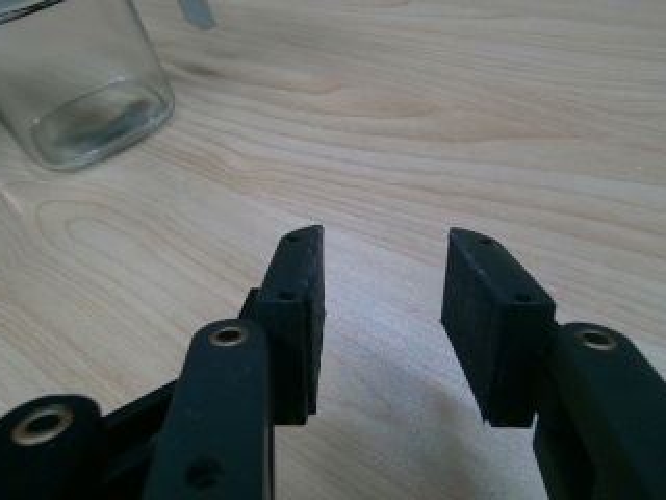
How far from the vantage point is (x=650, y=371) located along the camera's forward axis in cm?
6.2

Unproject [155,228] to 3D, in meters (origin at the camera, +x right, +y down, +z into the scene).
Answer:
(-0.073, -0.009, 0.188)

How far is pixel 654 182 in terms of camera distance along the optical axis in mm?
165

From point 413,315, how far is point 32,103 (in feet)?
0.609

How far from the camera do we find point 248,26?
29.6 centimetres

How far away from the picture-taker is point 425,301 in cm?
14.8

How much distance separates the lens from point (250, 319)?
76mm

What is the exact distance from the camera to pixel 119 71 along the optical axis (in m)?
0.212

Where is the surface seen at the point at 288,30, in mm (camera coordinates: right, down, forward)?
(-28, -138, 284)

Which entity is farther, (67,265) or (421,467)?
(67,265)

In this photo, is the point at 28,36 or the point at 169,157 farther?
the point at 169,157

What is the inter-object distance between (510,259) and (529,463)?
6.1 cm

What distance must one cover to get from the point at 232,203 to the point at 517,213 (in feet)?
0.372

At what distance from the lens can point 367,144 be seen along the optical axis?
20.3 centimetres

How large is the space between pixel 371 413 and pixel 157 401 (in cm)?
7.4

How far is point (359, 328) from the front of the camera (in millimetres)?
145

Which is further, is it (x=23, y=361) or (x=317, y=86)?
(x=317, y=86)

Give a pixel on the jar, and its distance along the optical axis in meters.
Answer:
[65,84], 0.200 meters
